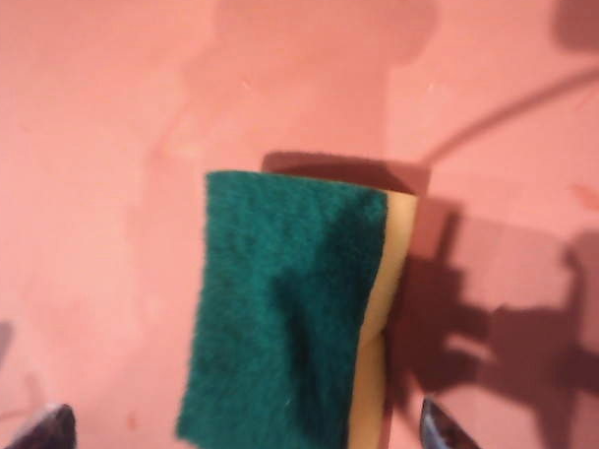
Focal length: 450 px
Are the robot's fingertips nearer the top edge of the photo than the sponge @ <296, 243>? no
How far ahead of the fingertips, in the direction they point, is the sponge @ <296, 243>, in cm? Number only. 6.0
